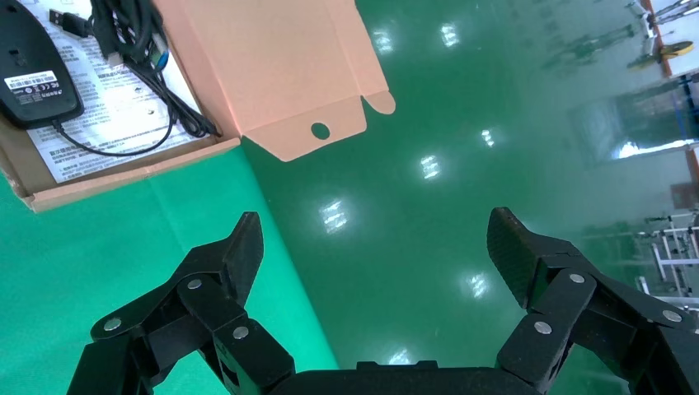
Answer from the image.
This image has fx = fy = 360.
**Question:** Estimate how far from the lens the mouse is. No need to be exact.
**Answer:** 30 cm from the camera.

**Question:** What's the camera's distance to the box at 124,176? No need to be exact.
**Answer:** Estimated at 33 cm.

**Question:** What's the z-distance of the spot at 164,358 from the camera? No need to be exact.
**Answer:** The spot at 164,358 sits about 10 cm away.

